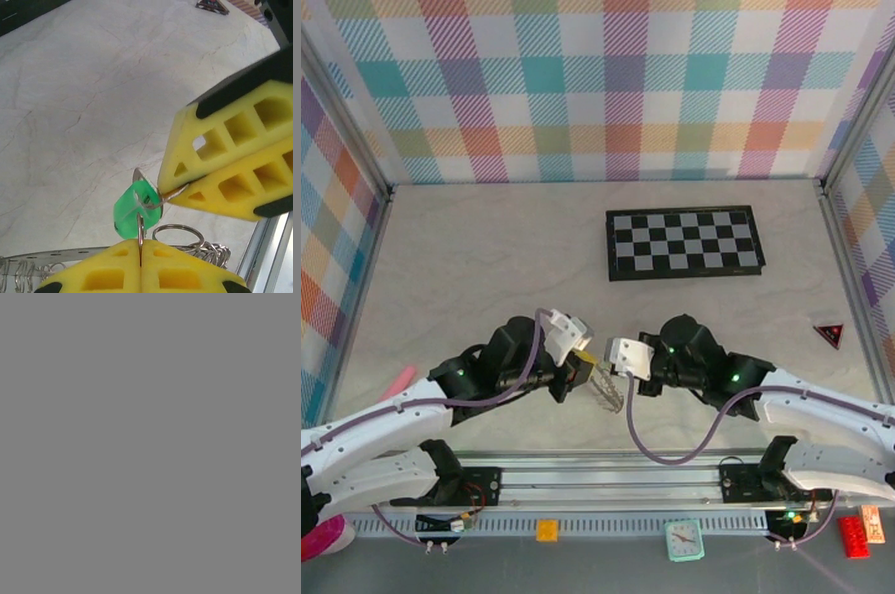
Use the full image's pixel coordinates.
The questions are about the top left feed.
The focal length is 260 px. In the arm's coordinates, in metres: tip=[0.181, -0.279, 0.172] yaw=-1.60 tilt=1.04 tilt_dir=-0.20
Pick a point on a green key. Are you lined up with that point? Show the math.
Green key: pixel (130, 211)
Going straight down, the gripper lands at: (92, 290)
Error right in the picture ≈ -0.003 m
Error up in the picture ≈ 0.020 m
Picture right, in the arm's axes = (cos(yaw), sin(yaw)) = (cos(-1.60), sin(-1.60)) = (-0.029, -1.000)
Picture up, in the arm's axes = (-sin(yaw), cos(yaw)) = (1.000, -0.029)
Move = error right × picture right + error up × picture up = -0.003 × (-0.029, -1.000) + 0.020 × (1.000, -0.029) = (0.020, 0.002) m
New position = tip + move = (0.181, -0.279) + (0.020, 0.002) = (0.201, -0.277) m
Distance to move = √(0.020² + 0.002²) = 0.02010 m
Lined up (within 0.02 m)? 0.02010 ≥ 0.02, so no
